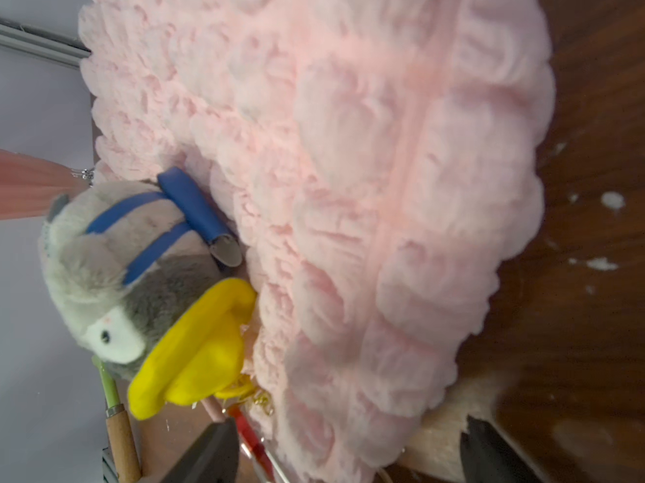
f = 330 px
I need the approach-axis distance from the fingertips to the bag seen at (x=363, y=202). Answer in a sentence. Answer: Only counting the approach direction, the bag seen at (x=363, y=202) is forward of the fingertip plane by 0.4 inches.
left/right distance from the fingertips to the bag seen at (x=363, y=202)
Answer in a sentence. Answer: Taken left-right from the claw, the bag seen at (x=363, y=202) is located 0.3 inches right.
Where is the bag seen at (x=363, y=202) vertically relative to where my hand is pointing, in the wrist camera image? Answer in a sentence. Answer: Viewed through the wrist-mounted camera, the bag seen at (x=363, y=202) is displaced vertically from the gripper's boresight by 2.4 inches up.
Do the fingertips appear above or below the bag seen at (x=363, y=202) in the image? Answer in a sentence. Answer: The fingertips appear below the bag seen at (x=363, y=202) in the image.
